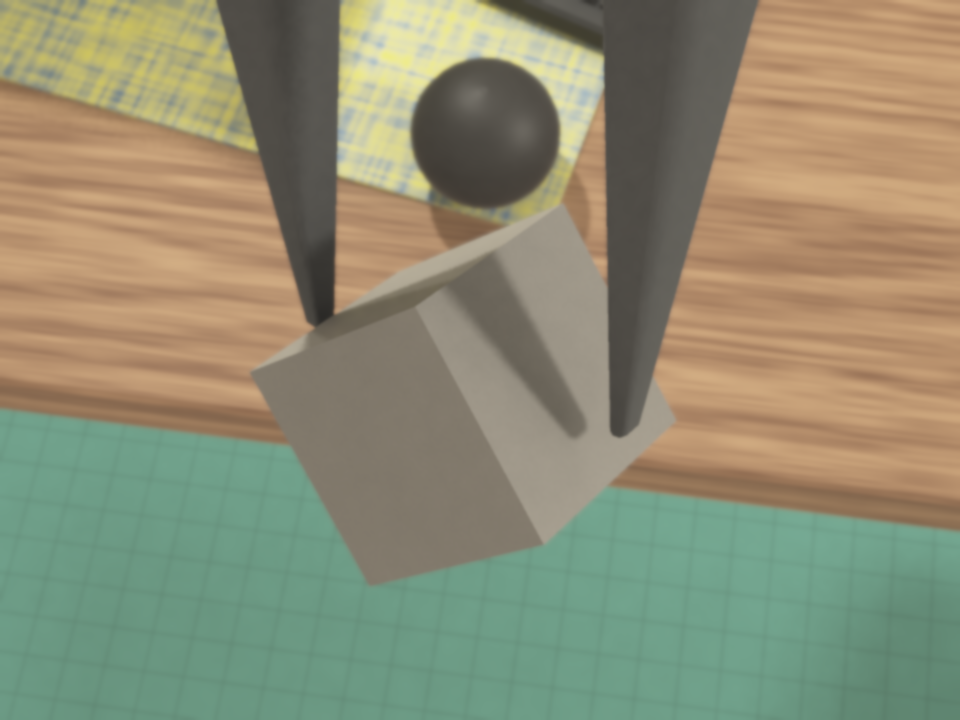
For this image, determine the depth of the cube near (x=461, y=402). [centimeters]
=> around 33.3 cm
Find the real distance, not the image one, between the cube near (x=461, y=402) and the ball near (x=485, y=133). [centimeters]
=> around 33.6 cm
Between pixel (x=428, y=37) and pixel (x=530, y=130), how far is it? [centimeters]
=> around 9.9 cm
Camera distance of the ball near (x=485, y=133)? [centimeters]
=> around 65.7 cm
